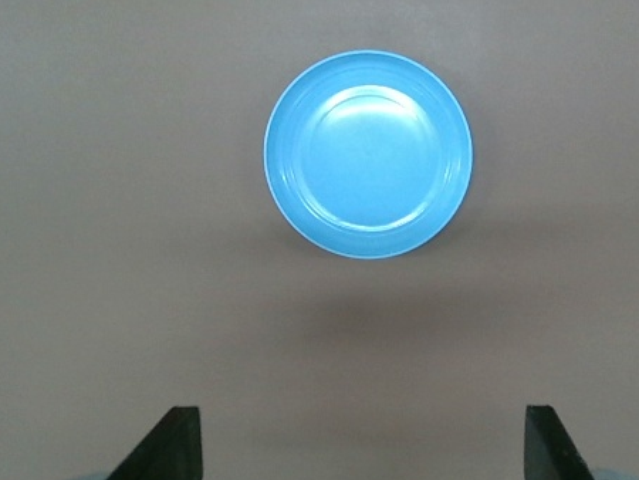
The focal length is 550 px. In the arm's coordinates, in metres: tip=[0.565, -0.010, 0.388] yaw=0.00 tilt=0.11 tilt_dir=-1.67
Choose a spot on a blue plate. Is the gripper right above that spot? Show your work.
Blue plate: pixel (368, 135)
Spot straight below the gripper: (392, 197)
Gap right in the image ≈ -0.022 m
Gap up in the image ≈ 0.061 m
Image right, in the arm's axes = (cos(yaw), sin(yaw)) = (cos(0.00), sin(0.00)) = (1.000, 0.000)
Image up, in the arm's axes = (-sin(yaw), cos(yaw)) = (0.000, 1.000)
Move = gap right * image right + gap up * image up = -0.022 * (1.000, 0.000) + 0.061 * (0.000, 1.000) = (-0.022, 0.061) m
Goal = tip + move = (0.565, -0.010) + (-0.022, 0.061) = (0.543, 0.051) m
Distance to move = sqrt((-0.022)^2 + 0.061^2) = 0.065 m
Lined up (within 0.02 m)? 0.065 >= 0.02, so no
